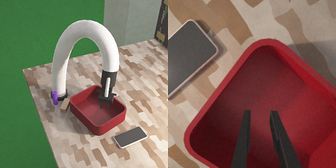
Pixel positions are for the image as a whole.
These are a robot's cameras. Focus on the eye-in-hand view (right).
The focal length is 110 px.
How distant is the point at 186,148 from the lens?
6.01 inches

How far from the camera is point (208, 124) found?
0.214m

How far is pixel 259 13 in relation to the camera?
0.616 ft

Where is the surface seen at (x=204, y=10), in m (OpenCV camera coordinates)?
(-0.080, -0.123, 0.185)

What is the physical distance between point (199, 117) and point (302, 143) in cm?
20.7

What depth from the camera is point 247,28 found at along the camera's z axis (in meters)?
0.191

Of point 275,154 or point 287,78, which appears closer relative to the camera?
point 287,78

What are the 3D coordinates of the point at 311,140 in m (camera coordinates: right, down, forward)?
(0.123, 0.115, 0.225)

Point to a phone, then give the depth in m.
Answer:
[177, 60], 0.189 m

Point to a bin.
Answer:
(297, 103)

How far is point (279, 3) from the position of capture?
0.186m

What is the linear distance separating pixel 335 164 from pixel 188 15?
35.5 centimetres

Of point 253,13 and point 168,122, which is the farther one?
point 168,122

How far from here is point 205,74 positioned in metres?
0.202

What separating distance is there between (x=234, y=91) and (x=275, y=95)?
7.8 cm

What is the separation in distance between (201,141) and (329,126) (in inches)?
9.47

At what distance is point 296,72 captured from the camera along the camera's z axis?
18.3 cm

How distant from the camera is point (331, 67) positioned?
20.5cm
